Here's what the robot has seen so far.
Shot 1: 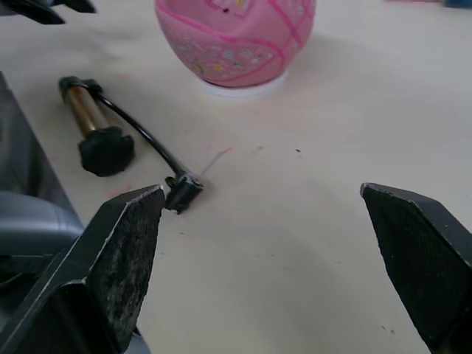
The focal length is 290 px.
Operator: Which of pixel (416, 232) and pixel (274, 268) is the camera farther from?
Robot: pixel (274, 268)
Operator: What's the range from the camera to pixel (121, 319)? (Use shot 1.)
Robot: ~2.6 inches
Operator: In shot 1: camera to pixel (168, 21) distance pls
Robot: ~11.2 inches
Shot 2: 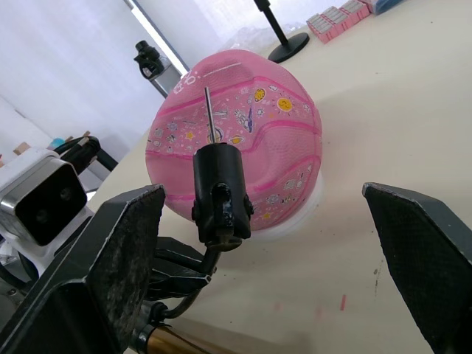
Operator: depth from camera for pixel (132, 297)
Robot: ~2.9 inches
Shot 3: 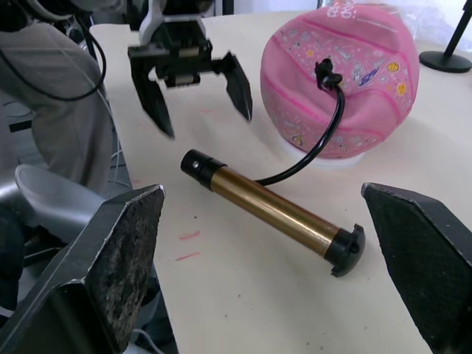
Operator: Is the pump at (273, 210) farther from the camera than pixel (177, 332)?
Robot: yes
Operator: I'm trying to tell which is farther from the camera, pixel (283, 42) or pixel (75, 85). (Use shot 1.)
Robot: pixel (75, 85)
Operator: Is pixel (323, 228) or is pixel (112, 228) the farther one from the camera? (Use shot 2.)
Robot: pixel (323, 228)
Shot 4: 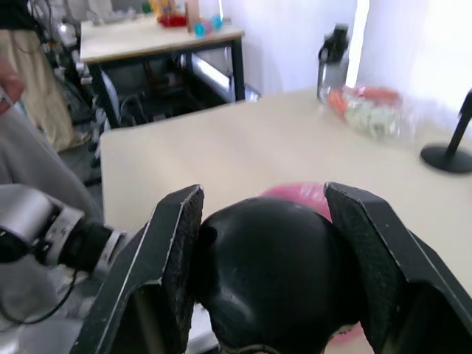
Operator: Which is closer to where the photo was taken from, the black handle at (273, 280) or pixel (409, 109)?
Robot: the black handle at (273, 280)
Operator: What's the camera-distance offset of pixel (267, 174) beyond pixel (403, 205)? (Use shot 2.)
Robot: ~5.1 inches
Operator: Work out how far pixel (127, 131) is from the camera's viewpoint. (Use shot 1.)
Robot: ~12.1 inches
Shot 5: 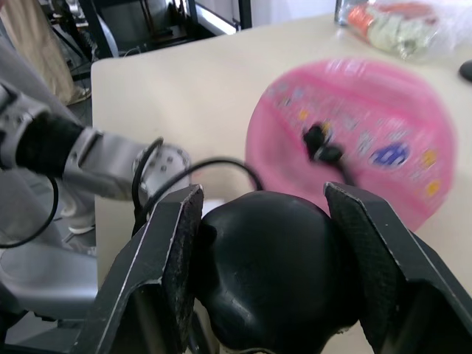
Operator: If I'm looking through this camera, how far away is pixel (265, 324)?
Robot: ~2.5 inches
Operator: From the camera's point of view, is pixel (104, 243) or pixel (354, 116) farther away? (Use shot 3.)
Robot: pixel (354, 116)
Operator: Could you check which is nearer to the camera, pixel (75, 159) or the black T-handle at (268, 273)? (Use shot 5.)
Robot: the black T-handle at (268, 273)
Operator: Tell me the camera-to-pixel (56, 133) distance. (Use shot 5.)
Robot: ~10.7 inches
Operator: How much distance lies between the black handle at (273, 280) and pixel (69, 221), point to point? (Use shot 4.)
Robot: ~13.7 inches
